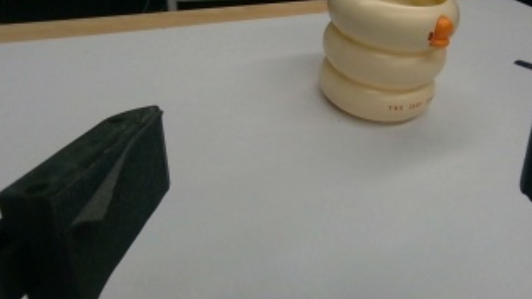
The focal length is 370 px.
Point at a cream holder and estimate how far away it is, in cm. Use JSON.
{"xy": [393, 14], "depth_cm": 24.8}
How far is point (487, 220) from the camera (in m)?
0.23
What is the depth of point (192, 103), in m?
0.30
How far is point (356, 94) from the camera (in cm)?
28.7
